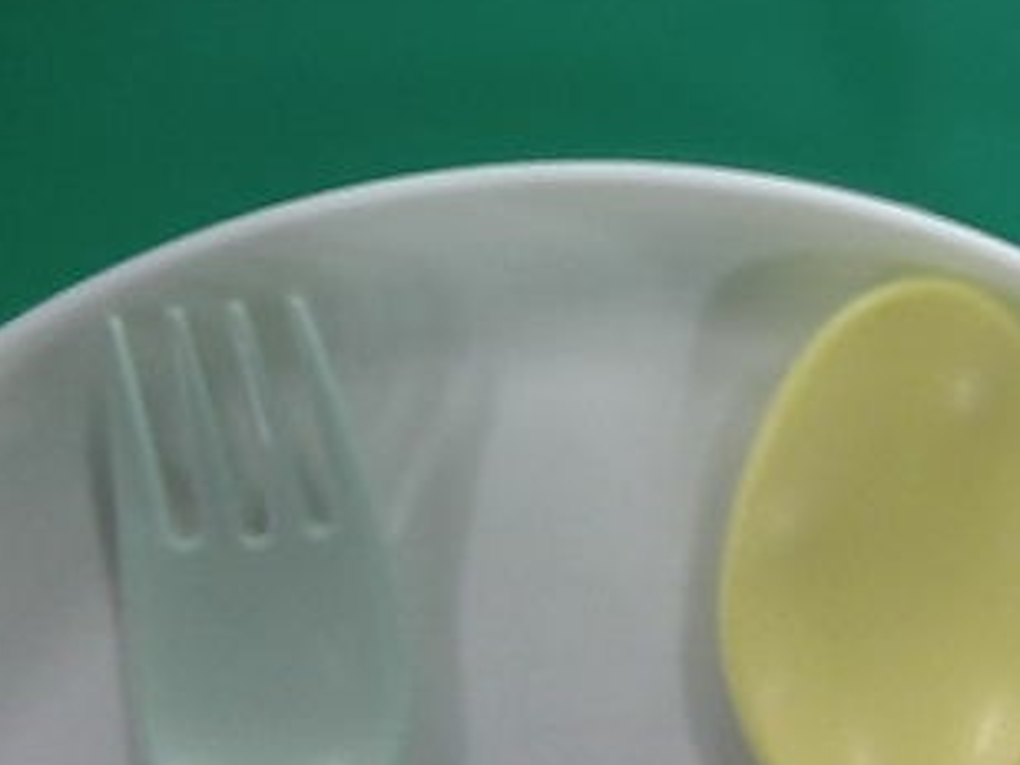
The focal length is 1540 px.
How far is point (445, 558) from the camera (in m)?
0.147
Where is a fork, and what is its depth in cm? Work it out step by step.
Pixel: (263, 697)
Opposite edges: (121, 645), (398, 613)
Apparent size = sqrt((398 - 121)**2 + (645 - 613)**2) = 279 px
Real size ~ 2.5 cm
Depth = focal length * real size / apparent size = 1540 * 2.5 / 279 = 13.8 cm
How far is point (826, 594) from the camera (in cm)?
14.2
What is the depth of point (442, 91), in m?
0.154
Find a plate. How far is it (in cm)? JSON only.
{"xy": [581, 329], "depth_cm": 14.6}
